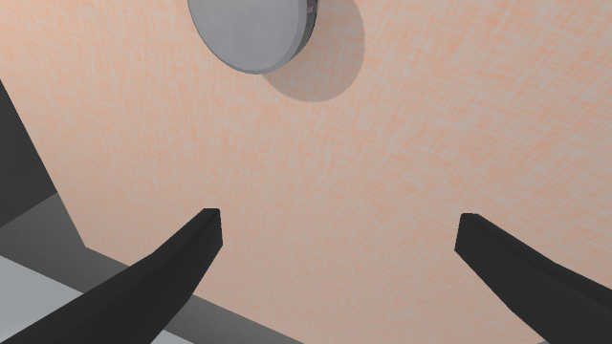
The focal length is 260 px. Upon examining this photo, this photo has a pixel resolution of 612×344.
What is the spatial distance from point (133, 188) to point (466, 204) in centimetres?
42.8

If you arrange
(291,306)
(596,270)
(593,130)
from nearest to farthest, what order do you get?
(593,130), (596,270), (291,306)

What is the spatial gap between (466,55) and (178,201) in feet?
1.21

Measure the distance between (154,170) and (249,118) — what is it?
0.18 m

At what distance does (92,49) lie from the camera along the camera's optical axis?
0.26 meters

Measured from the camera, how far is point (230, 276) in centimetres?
46.1

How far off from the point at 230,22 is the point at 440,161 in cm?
19.7

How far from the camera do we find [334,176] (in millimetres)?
269

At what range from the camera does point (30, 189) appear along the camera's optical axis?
0.59 meters

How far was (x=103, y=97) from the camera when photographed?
0.30 metres

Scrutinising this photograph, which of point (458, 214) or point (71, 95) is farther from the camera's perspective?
point (71, 95)

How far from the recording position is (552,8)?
6.02 inches

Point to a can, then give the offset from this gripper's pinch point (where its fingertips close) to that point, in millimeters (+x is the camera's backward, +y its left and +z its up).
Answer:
[254, 31], offset (-78, 46, 115)

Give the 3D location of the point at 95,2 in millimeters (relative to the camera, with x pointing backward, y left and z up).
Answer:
(-232, 187, 150)

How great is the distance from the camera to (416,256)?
0.994ft

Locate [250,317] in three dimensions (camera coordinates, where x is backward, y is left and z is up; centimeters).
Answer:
(-54.3, 11.6, -30.2)

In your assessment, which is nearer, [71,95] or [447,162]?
[447,162]

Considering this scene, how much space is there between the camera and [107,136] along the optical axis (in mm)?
333
